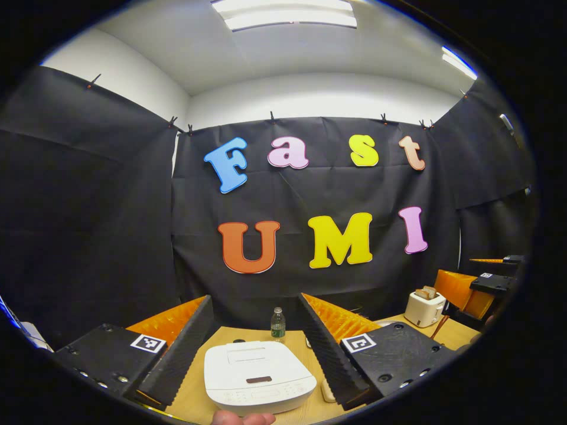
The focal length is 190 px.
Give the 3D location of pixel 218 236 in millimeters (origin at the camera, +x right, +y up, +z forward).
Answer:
(-339, -147, 936)

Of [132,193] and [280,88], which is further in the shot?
[280,88]

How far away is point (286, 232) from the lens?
93.4 centimetres

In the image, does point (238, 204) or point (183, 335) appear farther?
point (238, 204)

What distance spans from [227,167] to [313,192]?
19.62 inches

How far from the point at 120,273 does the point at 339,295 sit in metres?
1.028

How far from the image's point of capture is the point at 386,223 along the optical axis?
34.41 inches

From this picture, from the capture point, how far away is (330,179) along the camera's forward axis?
0.949 metres

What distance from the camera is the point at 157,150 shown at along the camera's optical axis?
826 mm

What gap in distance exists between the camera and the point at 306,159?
0.982 m

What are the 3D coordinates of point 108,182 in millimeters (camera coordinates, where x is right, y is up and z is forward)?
(-726, 149, 531)

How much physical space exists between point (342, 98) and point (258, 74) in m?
1.124

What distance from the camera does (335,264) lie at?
34.76 inches

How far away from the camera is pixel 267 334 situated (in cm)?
65.7

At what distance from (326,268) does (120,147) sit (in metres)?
1.205

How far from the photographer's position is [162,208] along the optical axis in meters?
0.828

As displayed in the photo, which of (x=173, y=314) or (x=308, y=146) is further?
(x=308, y=146)
